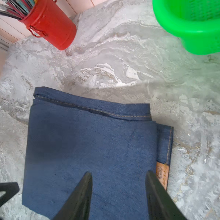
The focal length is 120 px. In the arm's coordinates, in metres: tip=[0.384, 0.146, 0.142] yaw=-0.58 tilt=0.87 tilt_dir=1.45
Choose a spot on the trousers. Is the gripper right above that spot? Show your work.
Trousers: pixel (83, 137)
Spot straight below the gripper: (146, 163)
Error right in the image ≈ -0.115 m
Error up in the image ≈ 0.037 m
Image right, in the arm's axes = (cos(yaw), sin(yaw)) = (cos(-0.58), sin(-0.58)) = (0.836, -0.548)
Image up, in the arm's axes = (-sin(yaw), cos(yaw)) = (0.548, 0.836)
Move = error right × image right + error up × image up = -0.115 × (0.836, -0.548) + 0.037 × (0.548, 0.836) = (-0.076, 0.094) m
Goal = tip + move = (0.384, 0.146) + (-0.076, 0.094) = (0.308, 0.240) m
Distance to move = √((-0.076)² + 0.094²) = 0.121 m
Lined up (within 0.02 m)? 0.121 ≥ 0.02, so no
